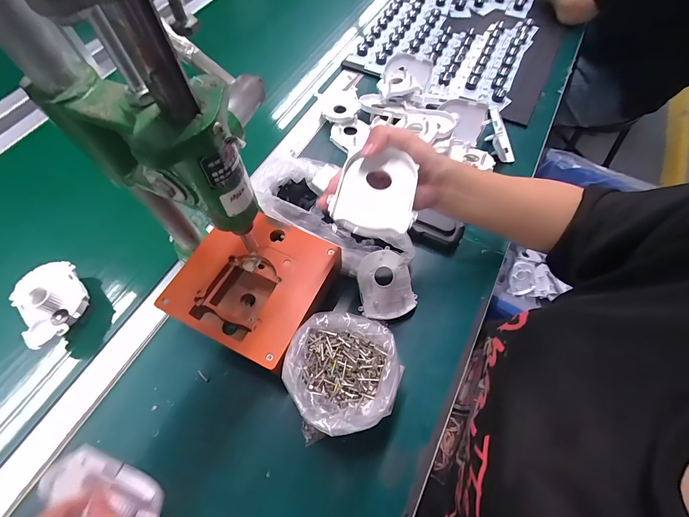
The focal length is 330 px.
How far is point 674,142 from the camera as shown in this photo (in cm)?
138.8

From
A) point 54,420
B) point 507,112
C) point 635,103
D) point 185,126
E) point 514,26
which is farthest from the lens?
point 635,103

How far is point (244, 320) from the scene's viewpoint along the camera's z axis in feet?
1.183

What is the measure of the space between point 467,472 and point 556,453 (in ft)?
0.218

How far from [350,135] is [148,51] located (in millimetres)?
396

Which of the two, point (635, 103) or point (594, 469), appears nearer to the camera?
point (594, 469)

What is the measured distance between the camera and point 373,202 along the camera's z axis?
11.25 inches

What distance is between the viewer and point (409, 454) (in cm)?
33.8

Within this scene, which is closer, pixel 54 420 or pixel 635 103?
pixel 54 420

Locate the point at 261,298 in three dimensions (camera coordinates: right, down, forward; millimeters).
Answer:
(-98, 47, 384)

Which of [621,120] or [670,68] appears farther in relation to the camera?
[621,120]

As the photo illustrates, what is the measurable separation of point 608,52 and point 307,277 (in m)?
0.789

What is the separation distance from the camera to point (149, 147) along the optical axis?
0.610 ft

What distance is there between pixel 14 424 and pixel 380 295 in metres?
0.435

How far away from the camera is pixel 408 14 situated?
0.666m

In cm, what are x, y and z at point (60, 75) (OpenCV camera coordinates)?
(-18.5, -11.9, 21.2)

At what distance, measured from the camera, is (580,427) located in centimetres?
21.1

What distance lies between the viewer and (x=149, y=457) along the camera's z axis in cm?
33.8

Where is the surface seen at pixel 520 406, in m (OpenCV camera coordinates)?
(0.132, 0.111, 0.244)

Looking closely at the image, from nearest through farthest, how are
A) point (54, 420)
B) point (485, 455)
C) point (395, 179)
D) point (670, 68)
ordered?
point (485, 455) → point (395, 179) → point (54, 420) → point (670, 68)

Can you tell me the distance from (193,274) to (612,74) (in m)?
0.952

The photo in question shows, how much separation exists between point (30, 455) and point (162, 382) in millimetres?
144

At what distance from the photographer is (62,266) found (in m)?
0.409
